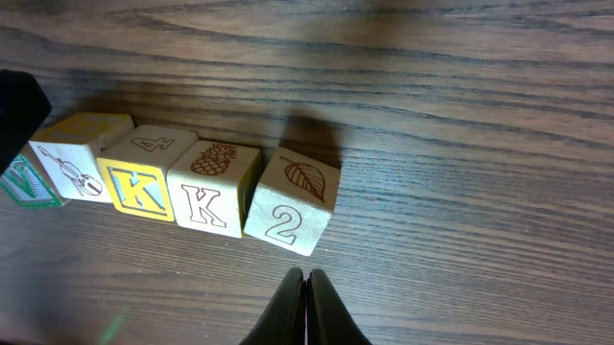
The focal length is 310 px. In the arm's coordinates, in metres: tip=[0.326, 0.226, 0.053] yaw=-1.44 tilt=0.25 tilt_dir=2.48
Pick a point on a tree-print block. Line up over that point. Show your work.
Tree-print block: pixel (295, 195)
Spot straight below the gripper: (317, 220)
Gap right in the image ≈ -0.010 m
Gap up in the image ≈ 0.009 m
Image right, in the arm's axes = (cos(yaw), sin(yaw)) = (cos(-1.44), sin(-1.44)) = (0.130, -0.991)
Image up, in the arm's axes = (-sin(yaw), cos(yaw)) = (0.991, 0.130)
Move = gap right · image right + gap up · image up = -0.010 · (0.130, -0.991) + 0.009 · (0.991, 0.130) = (0.008, 0.011) m
New position = tip + move = (0.326, 0.226) + (0.008, 0.011) = (0.334, 0.237) m
Distance to move = √(0.008² + 0.011²) = 0.014 m
Lined up to begin with (within 0.02 m)? 0.014 < 0.02, so yes
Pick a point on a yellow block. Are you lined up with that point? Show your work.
Yellow block: pixel (135, 182)
Spot straight below the gripper: (317, 220)
Gap right in the image ≈ -0.077 m
Gap up in the image ≈ 0.006 m
Image right, in the arm's axes = (cos(yaw), sin(yaw)) = (cos(-1.44), sin(-1.44)) = (0.130, -0.991)
Image up, in the arm's axes = (-sin(yaw), cos(yaw)) = (0.991, 0.130)
Move = gap right · image right + gap up · image up = -0.077 · (0.130, -0.991) + 0.006 · (0.991, 0.130) = (-0.004, 0.077) m
New position = tip + move = (0.326, 0.226) + (-0.004, 0.077) = (0.322, 0.303) m
Distance to move = √((-0.004)² + 0.077²) = 0.077 m
Lined up (within 0.02 m)? 0.077 ≥ 0.02, so no
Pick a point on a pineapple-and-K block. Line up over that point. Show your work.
Pineapple-and-K block: pixel (214, 173)
Spot straight below the gripper: (317, 220)
Gap right in the image ≈ -0.043 m
Gap up in the image ≈ 0.012 m
Image right, in the arm's axes = (cos(yaw), sin(yaw)) = (cos(-1.44), sin(-1.44)) = (0.130, -0.991)
Image up, in the arm's axes = (-sin(yaw), cos(yaw)) = (0.991, 0.130)
Move = gap right · image right + gap up · image up = -0.043 · (0.130, -0.991) + 0.012 · (0.991, 0.130) = (0.006, 0.044) m
New position = tip + move = (0.326, 0.226) + (0.006, 0.044) = (0.332, 0.270) m
Distance to move = √(0.006² + 0.044²) = 0.044 m
Lined up to begin with (within 0.02 m)? 0.044 ≥ 0.02, so no
